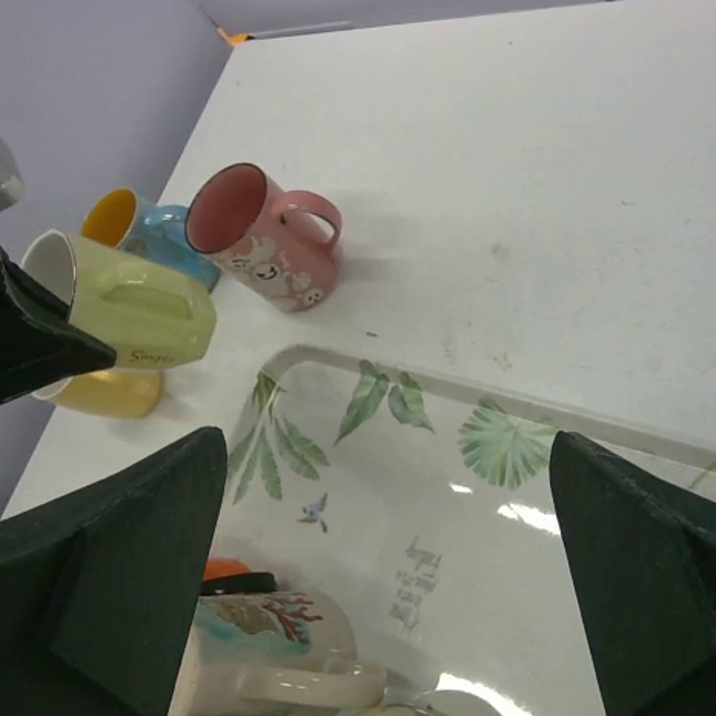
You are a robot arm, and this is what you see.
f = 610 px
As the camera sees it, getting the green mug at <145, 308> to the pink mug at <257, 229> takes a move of 5 cm right, 7 cm up and 10 cm forward.
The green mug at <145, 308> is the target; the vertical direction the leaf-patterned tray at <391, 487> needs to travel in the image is up.
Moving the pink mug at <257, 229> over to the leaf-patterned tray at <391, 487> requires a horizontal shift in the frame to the right.
